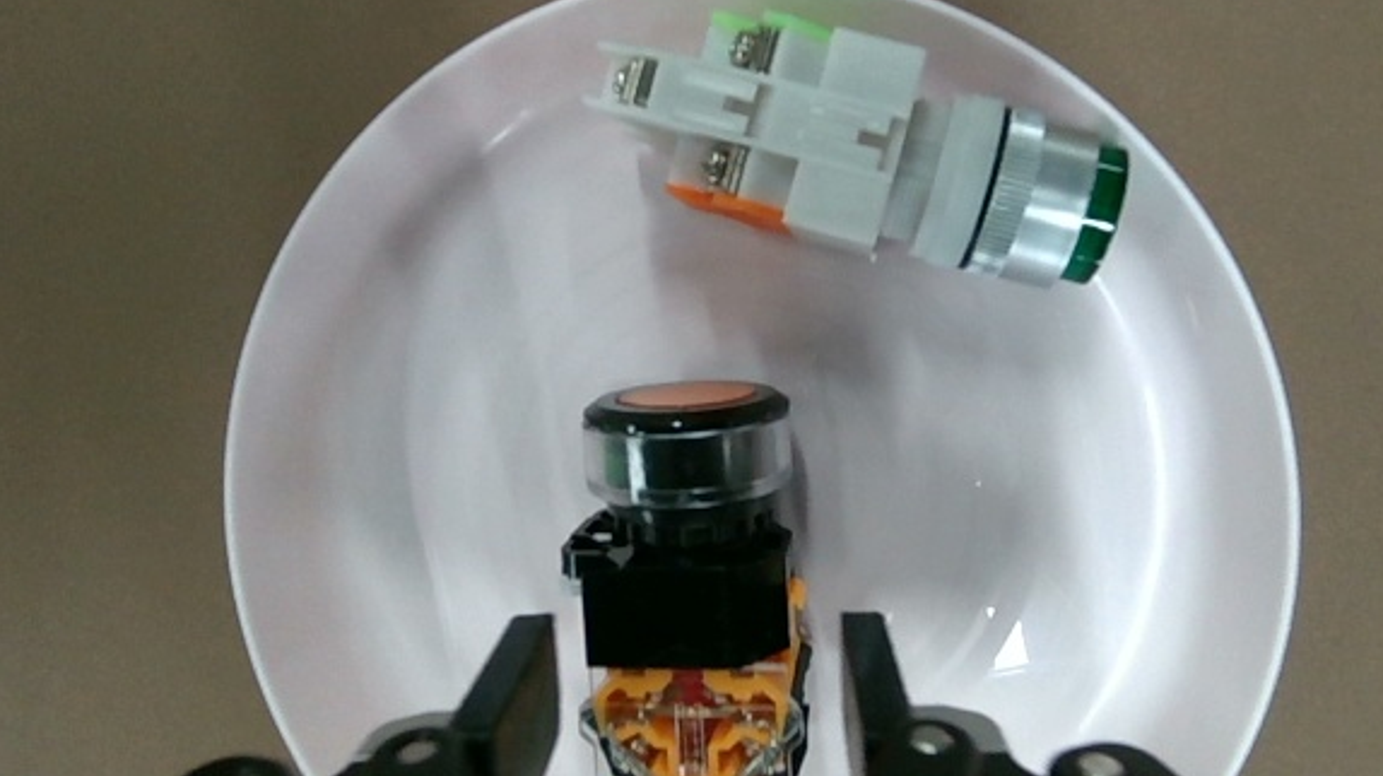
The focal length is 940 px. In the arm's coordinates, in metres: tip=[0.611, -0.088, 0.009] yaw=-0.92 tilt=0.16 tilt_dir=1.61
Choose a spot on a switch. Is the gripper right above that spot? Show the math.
Switch: pixel (685, 533)
Where the gripper would land: (695, 658)
Error right in the image ≈ 0.002 m
Error up in the image ≈ 0.026 m
Image right, in the arm's axes = (cos(yaw), sin(yaw)) = (cos(-0.92), sin(-0.92)) = (0.606, -0.796)
Image up, in the arm's axes = (-sin(yaw), cos(yaw)) = (0.796, 0.606)
Move = error right × image right + error up × image up = 0.002 × (0.606, -0.796) + 0.026 × (0.796, 0.606) = (0.022, 0.014) m
New position = tip + move = (0.611, -0.088) + (0.022, 0.014) = (0.633, -0.074) m
Length of the move = √(0.022² + 0.014²) = 0.026 m
Lined up (within 0.02 m)? 0.026 ≥ 0.02, so no
